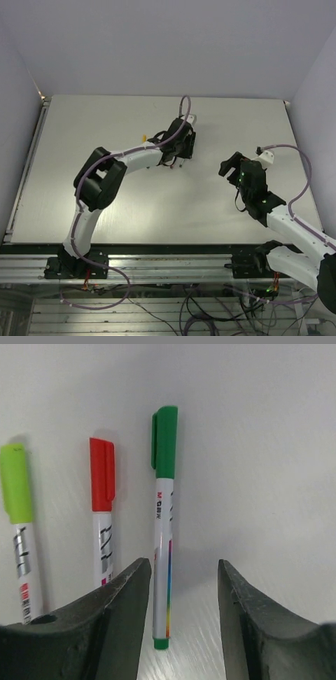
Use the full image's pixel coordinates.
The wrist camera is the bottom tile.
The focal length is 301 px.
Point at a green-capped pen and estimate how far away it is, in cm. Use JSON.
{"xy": [164, 528], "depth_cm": 17.6}
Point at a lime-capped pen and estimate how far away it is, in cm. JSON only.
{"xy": [21, 536], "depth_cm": 15.6}
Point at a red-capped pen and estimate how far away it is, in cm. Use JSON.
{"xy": [102, 524], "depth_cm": 16.6}
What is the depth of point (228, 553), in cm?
18.6
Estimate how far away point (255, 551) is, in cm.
18.9
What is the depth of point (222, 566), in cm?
13.5
